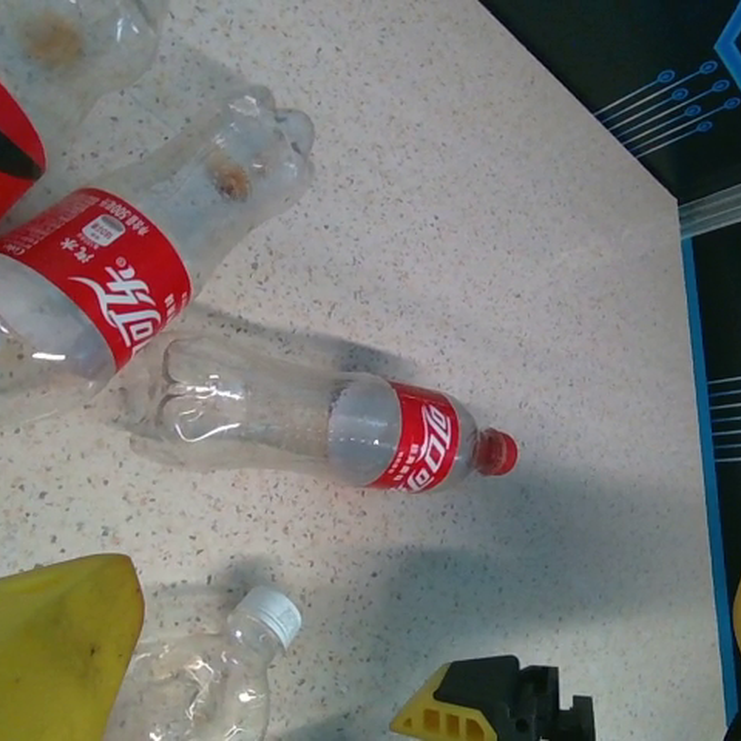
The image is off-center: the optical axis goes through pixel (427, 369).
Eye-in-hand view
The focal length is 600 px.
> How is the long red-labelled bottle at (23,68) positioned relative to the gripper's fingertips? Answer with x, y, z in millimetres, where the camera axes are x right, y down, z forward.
[-181, -168, 172]
